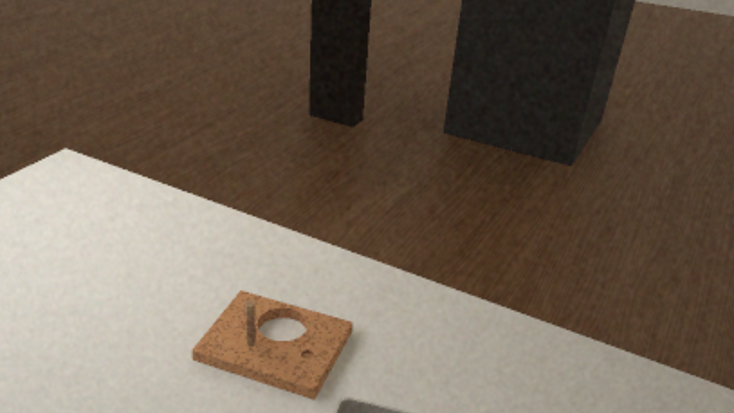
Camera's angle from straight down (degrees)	59
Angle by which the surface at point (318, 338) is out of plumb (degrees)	89
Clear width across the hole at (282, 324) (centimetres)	4.7
